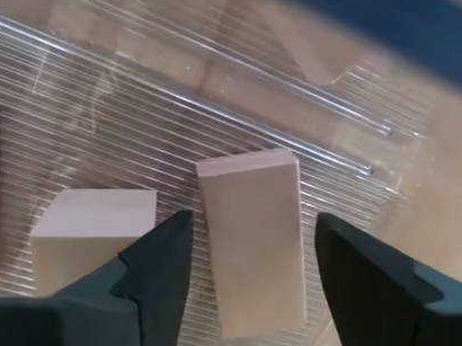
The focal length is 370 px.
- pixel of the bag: can't see any bag
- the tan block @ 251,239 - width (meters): 0.028
